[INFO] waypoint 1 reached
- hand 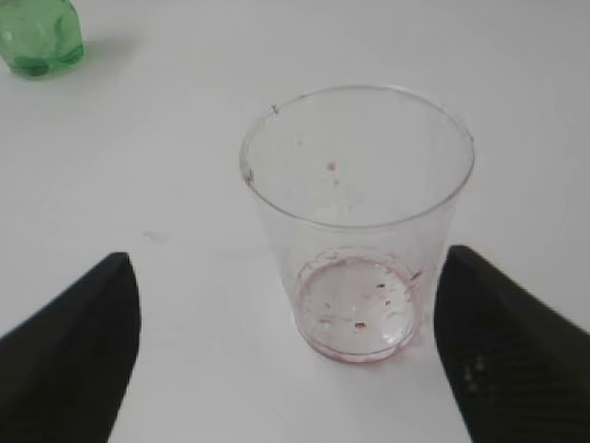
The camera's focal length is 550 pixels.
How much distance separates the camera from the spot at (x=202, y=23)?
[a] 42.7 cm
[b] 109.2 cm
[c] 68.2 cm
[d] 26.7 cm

[a] 42.7 cm

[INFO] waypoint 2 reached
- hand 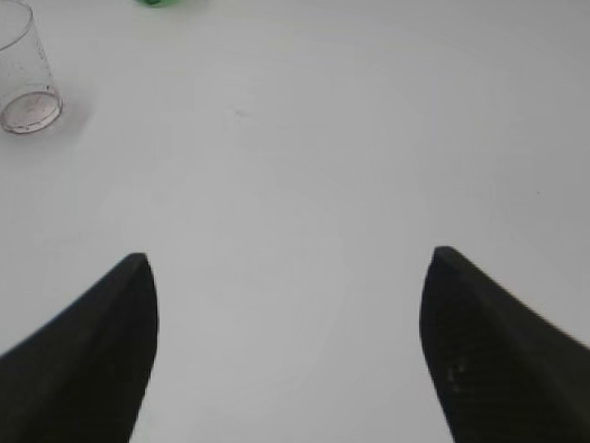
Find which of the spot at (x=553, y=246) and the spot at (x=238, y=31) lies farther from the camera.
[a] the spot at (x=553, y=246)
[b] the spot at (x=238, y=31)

[b] the spot at (x=238, y=31)

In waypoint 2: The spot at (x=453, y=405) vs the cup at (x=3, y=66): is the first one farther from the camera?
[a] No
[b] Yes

[a] No

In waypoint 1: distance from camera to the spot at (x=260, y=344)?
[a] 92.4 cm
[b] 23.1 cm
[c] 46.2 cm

[b] 23.1 cm

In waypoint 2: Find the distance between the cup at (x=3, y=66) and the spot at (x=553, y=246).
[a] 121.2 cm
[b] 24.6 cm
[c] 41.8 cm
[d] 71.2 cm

[c] 41.8 cm

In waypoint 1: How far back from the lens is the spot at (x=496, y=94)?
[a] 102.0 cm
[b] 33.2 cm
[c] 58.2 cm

[b] 33.2 cm

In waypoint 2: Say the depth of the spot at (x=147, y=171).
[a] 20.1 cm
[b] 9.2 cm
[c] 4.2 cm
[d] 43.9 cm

[d] 43.9 cm

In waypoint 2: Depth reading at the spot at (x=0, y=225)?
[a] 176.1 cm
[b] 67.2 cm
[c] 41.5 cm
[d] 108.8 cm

[c] 41.5 cm

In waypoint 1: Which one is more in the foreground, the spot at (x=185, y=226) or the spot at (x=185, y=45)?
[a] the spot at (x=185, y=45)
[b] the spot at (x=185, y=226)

[b] the spot at (x=185, y=226)

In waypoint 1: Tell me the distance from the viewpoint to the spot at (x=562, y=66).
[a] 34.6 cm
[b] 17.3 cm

[a] 34.6 cm

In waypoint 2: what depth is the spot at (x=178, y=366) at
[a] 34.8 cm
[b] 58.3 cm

[a] 34.8 cm

